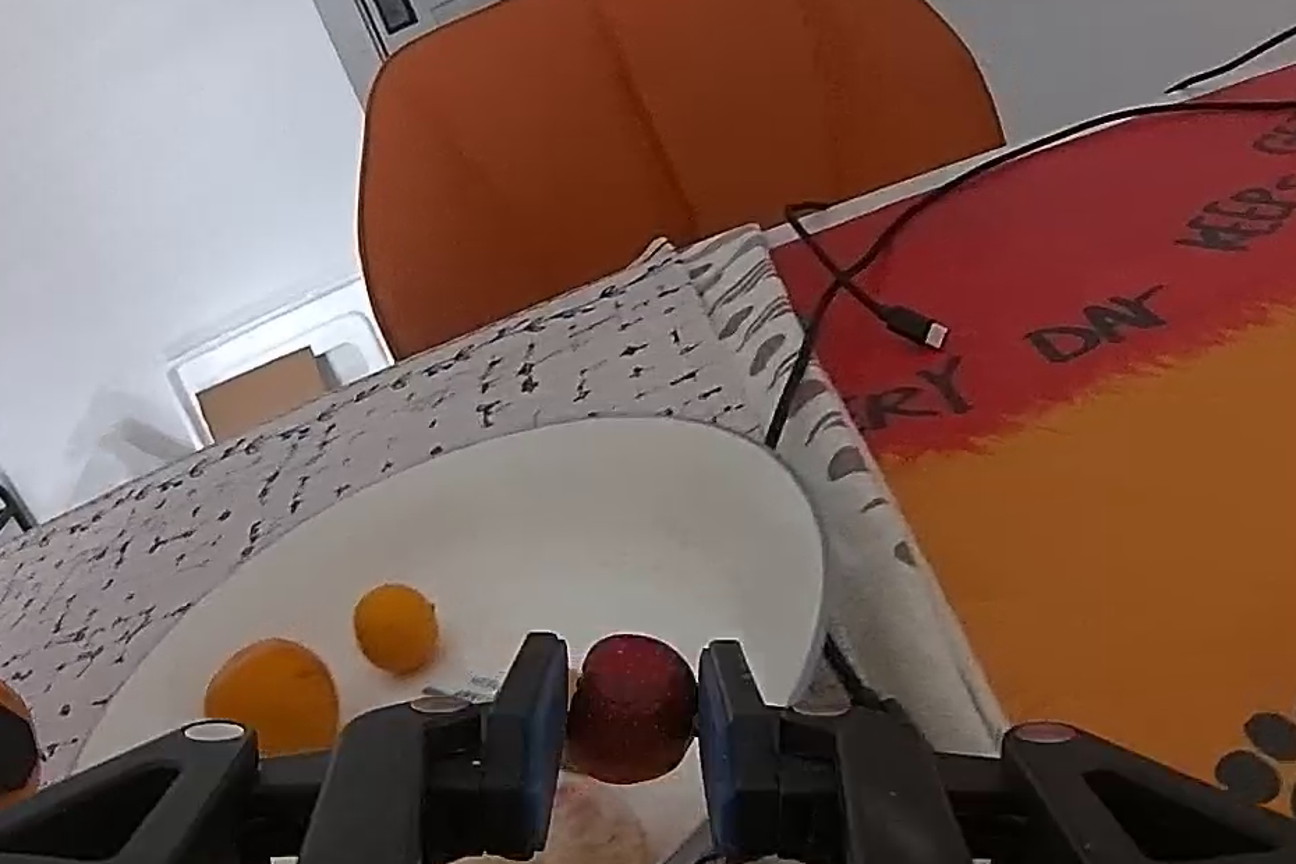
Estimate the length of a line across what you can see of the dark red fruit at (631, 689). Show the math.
Physical size ≈ 1.9 cm
Edges: (631, 634), (631, 785)
Size in the image = 785 − 634 = 151 px
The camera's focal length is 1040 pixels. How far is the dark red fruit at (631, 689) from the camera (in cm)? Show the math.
Distance from the camera = focal length × physical size ÷ size in the image = 1040 × 1.9 ÷ 151 = 13.1 cm
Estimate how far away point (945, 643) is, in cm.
21.2
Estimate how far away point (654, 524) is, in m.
0.27
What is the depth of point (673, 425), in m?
0.28
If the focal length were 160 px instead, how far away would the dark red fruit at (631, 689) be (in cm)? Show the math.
Distance from the camera = focal length × physical size ÷ size in the image = 160 × 1.9 ÷ 151 = 2.0 cm
